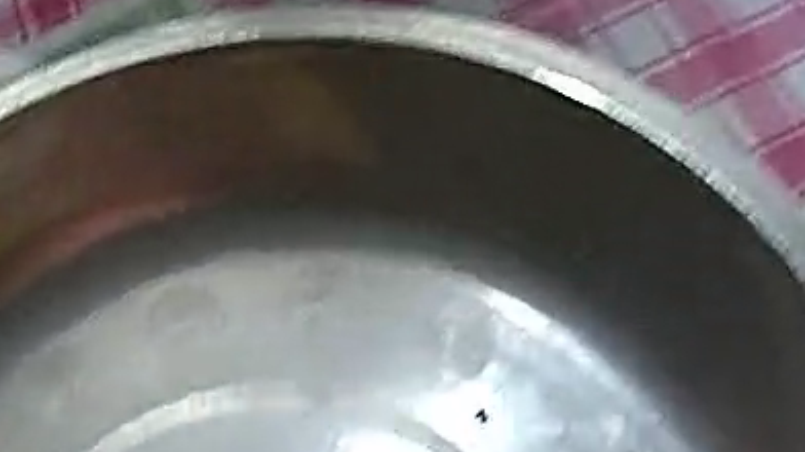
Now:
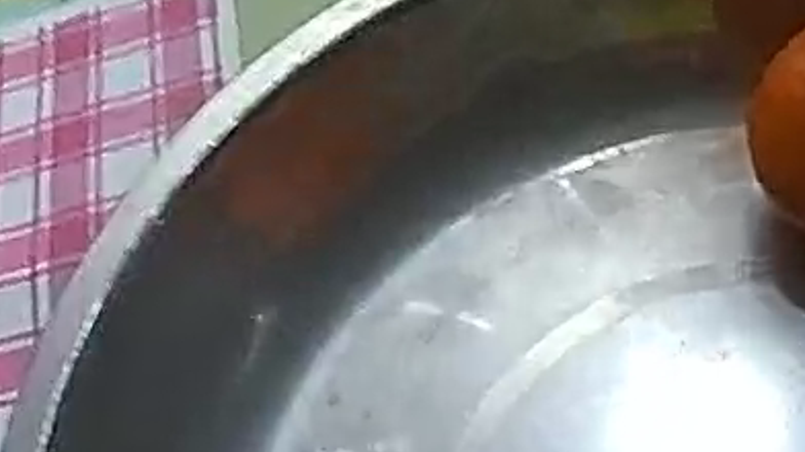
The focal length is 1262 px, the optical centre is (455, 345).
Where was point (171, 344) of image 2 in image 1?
out of view
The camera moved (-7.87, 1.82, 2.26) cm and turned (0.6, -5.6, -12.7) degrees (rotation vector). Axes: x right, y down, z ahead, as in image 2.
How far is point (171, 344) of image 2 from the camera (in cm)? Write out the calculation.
In image 1: out of view, so can't triangulate
Estimated depth ≈ 20.6 cm
